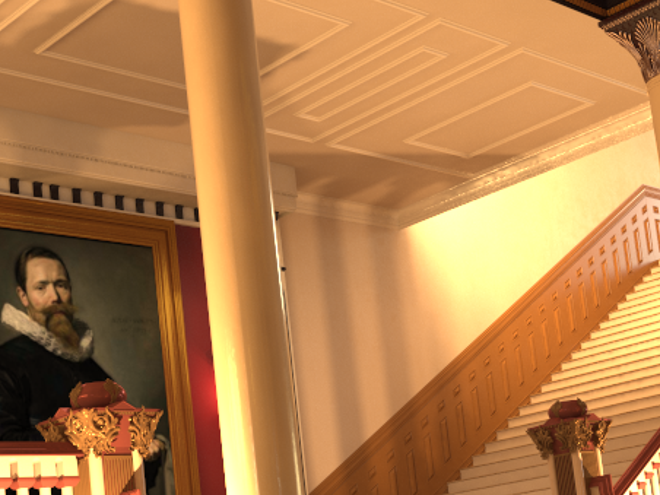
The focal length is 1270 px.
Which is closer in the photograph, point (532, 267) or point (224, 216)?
point (224, 216)

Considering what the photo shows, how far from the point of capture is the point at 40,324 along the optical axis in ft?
35.1

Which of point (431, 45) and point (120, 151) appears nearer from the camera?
point (431, 45)

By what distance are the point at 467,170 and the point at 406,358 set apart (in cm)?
220

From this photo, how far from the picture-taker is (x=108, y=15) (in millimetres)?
9352

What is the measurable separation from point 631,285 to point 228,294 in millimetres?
13161

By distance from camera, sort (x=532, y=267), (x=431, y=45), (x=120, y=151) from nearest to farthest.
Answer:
1. (x=431, y=45)
2. (x=120, y=151)
3. (x=532, y=267)

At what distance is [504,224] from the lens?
1626 cm

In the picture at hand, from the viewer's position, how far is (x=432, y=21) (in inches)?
399

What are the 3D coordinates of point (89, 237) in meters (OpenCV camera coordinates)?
(-2.12, -0.08, 11.31)

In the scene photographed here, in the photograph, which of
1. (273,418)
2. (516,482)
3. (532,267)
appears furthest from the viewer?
(532,267)

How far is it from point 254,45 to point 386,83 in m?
5.09

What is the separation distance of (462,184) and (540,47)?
3.35 metres

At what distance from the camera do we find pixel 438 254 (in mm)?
15164

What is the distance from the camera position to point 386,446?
13623mm

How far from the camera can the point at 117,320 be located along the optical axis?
444 inches

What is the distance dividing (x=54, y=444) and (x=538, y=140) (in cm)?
784

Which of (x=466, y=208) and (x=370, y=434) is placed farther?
(x=466, y=208)

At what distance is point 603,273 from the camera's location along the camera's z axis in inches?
692

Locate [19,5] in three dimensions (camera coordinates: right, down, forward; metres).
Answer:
(-2.16, -1.64, 9.04)

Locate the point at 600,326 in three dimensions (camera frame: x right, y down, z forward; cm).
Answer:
(366, 107, 1718)

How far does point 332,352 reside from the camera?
530 inches

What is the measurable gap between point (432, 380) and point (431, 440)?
716mm
